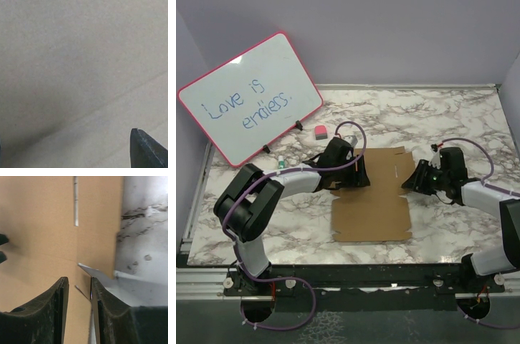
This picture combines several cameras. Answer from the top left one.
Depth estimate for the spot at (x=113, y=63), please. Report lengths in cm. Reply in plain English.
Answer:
The range from the camera to the spot at (x=113, y=63) is 17.9 centimetres.
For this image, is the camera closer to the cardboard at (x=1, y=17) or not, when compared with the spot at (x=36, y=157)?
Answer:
yep
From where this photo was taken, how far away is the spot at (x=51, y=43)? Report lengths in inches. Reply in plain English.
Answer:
The spot at (x=51, y=43) is at a depth of 6.2 inches.
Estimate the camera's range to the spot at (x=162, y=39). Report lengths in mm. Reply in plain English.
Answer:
Seen from the camera, the spot at (x=162, y=39) lies at a depth of 192 millimetres.
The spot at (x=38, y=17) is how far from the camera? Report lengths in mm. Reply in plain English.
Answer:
From where the picture was taken, the spot at (x=38, y=17) is about 152 millimetres away.
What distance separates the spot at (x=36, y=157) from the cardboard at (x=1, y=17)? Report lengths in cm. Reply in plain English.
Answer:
From the spot at (x=36, y=157) to the cardboard at (x=1, y=17) it is 6.8 centimetres.
